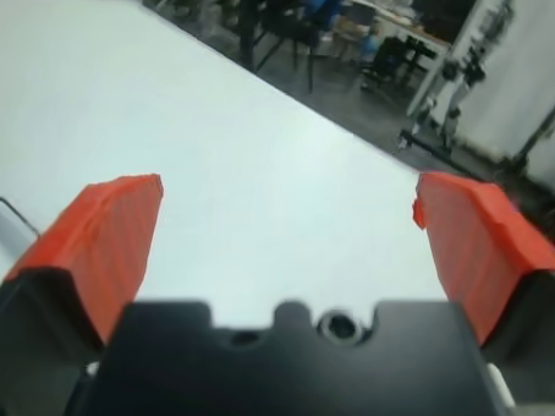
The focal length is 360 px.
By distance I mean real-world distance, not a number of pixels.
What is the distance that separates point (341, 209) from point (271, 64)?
2869mm

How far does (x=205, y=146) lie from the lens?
460mm

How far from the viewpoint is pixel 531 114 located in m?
2.48

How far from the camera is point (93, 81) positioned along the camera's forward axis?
1.627 ft

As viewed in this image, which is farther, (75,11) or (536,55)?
(536,55)

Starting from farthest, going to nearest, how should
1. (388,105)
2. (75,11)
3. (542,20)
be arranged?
(388,105)
(542,20)
(75,11)

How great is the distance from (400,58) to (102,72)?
126.05 inches

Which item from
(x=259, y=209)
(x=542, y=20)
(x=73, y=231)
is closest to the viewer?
(x=73, y=231)

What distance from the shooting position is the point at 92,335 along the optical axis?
83 mm

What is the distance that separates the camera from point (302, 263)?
351mm

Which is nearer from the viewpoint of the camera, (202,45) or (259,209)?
(259,209)

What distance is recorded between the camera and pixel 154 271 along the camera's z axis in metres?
0.29

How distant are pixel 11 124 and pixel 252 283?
290 mm

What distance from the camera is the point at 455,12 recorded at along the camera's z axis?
254.2cm

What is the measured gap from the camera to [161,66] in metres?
0.62

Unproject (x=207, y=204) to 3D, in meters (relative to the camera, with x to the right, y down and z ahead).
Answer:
(-0.071, -0.003, 0.372)

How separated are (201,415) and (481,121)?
312.1 cm

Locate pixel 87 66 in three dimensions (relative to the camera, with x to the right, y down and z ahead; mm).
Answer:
(-268, -199, 525)

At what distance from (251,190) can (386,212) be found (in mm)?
191

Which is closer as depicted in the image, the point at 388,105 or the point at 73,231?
the point at 73,231

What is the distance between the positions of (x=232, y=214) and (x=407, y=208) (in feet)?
0.88

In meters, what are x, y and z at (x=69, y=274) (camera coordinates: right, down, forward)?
(-0.041, 0.013, 0.073)

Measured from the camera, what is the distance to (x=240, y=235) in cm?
35.2
